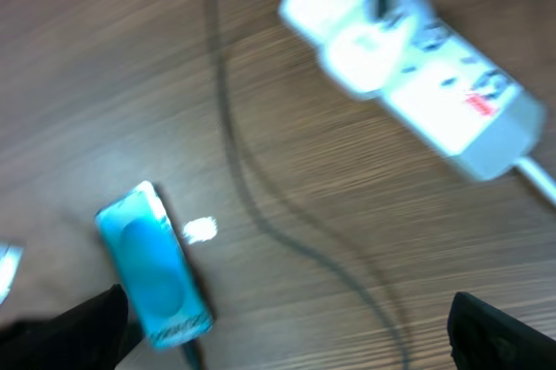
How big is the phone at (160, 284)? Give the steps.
True size ≈ 14.4 cm
Endpoints: (123, 199), (186, 341)
Size in the image = √((186 − 123)² + (341 − 199)²) = 155 px
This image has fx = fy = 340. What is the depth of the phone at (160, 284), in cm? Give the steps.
Distance = focal length × true size / size in the image = 340 × 14.4 / 155 = 31.6 cm
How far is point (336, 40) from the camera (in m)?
0.227
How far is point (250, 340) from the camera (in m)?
0.298
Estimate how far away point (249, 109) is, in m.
0.295
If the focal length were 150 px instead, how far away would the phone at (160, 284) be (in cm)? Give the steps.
Distance = focal length × true size / size in the image = 150 × 14.4 / 155 = 13.9 cm
